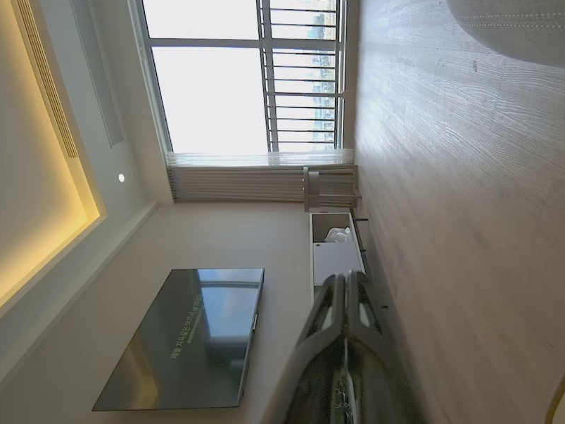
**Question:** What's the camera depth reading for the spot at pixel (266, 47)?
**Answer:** 3.28 metres.

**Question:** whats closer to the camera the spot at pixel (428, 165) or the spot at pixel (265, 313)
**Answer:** The spot at pixel (428, 165).

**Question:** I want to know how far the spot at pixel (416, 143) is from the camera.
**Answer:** 1.45 metres.

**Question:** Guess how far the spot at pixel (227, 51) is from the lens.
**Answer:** 3.34 metres.

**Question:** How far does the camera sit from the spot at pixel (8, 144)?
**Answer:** 2.61 metres.

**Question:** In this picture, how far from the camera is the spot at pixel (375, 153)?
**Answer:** 2.35 metres.

